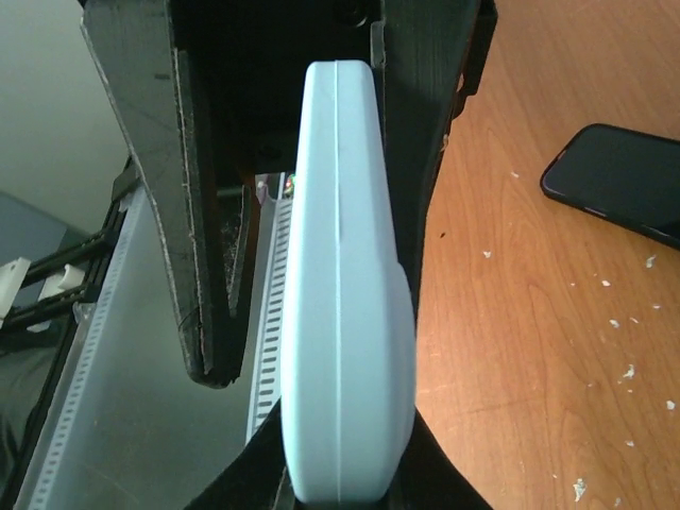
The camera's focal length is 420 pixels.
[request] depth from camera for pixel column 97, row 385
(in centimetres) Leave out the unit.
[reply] 58.5
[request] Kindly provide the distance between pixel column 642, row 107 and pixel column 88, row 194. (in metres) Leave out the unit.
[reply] 1.400
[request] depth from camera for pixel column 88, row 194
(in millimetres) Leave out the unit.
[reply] 1284
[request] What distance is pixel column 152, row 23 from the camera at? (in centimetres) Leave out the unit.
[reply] 8.0
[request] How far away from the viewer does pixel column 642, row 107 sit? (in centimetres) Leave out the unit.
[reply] 34.1
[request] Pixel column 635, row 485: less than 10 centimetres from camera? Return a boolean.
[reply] False
